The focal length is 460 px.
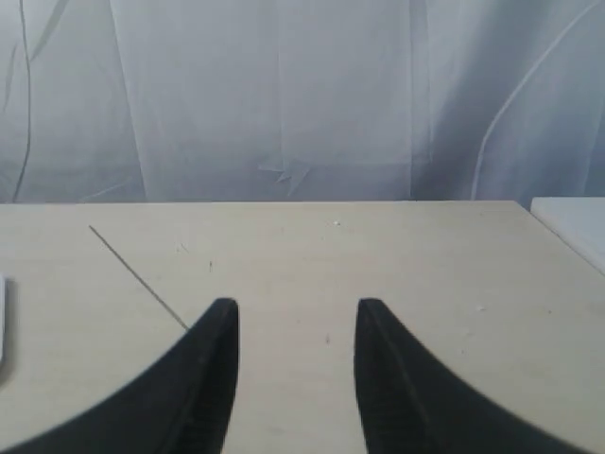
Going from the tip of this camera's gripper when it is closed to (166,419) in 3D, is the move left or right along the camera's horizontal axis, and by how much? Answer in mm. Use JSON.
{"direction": "left", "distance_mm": 18}

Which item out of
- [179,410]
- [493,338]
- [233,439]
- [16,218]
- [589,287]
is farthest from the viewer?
[16,218]

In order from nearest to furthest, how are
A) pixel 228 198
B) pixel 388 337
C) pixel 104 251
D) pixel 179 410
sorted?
1. pixel 179 410
2. pixel 388 337
3. pixel 104 251
4. pixel 228 198

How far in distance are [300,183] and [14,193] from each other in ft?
1.55

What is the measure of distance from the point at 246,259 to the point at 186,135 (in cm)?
28.3

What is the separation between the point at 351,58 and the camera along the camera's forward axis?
2.306ft

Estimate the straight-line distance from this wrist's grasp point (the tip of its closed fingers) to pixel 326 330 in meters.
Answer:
0.33

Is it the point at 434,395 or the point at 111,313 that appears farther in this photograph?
the point at 111,313

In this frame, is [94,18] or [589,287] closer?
[589,287]

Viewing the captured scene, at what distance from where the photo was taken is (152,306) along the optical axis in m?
0.46

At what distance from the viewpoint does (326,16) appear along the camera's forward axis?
0.68m

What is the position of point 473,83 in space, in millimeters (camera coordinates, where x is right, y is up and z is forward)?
(268, 193, 731)

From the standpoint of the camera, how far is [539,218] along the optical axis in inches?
26.30

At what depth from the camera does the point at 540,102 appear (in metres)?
0.74

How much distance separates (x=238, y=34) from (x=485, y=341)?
521mm

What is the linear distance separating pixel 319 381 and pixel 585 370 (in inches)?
8.87

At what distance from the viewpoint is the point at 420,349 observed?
9.3cm

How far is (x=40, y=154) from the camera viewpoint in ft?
2.46

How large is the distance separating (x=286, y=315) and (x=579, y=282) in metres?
0.33

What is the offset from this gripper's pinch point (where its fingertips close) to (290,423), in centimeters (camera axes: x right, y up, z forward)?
(-0.7, -12.5, 22.2)

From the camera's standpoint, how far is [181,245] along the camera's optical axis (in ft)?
1.88

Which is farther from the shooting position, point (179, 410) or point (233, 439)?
point (233, 439)

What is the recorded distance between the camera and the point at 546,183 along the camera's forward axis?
2.598 ft

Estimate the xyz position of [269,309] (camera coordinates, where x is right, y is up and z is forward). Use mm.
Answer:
(-31, -101, 462)

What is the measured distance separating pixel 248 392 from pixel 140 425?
32.6 cm

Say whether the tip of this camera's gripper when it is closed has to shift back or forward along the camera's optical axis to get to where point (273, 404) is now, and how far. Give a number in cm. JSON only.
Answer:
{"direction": "forward", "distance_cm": 23.7}

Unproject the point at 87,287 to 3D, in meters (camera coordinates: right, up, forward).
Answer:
(-0.223, -0.083, 0.491)
